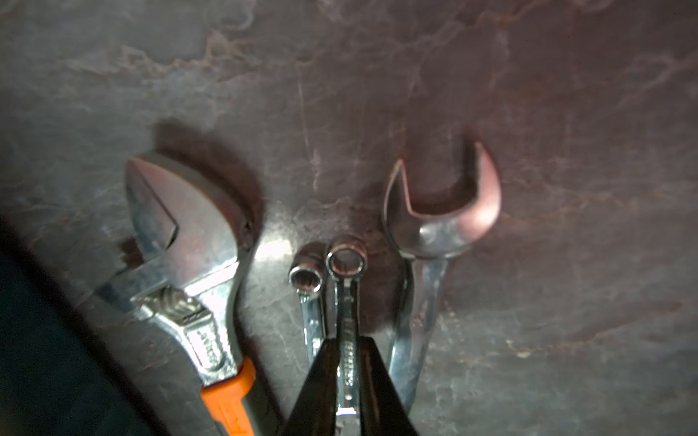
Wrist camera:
From the adjustable wrench seen at x=189, y=242 to the open-end wrench seen at x=433, y=227 it is 7.4 centimetres.
The camera sees the adjustable wrench seen at x=189, y=242 at a depth of 7.2 centimetres.
In camera coordinates, the spot at pixel x=118, y=293 has a depth of 8.1 centimetres.
When the open-end wrench seen at x=433, y=227 and the spot at pixel x=399, y=323 are compared by distance to the camera, the closer is the open-end wrench seen at x=433, y=227.
As the crow flies, the spot at pixel x=547, y=56 to the spot at pixel x=260, y=345 is 13.5 centimetres.
The estimated distance from the spot at pixel x=384, y=385 to the spot at pixel x=399, y=323 is 3.1 centimetres.
Along the camera's viewing axis, the spot at pixel x=547, y=56 is 6.2 centimetres out.
